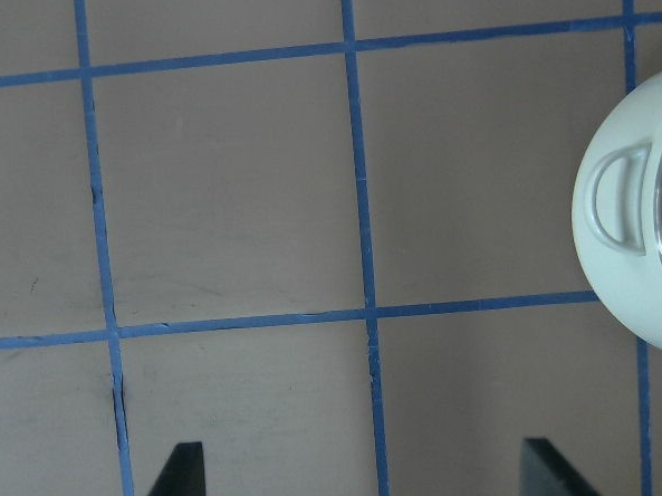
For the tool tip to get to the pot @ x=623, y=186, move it 19.3 centimetres to the right, 9.2 centimetres up and 19.6 centimetres forward.
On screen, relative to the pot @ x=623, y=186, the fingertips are lower.
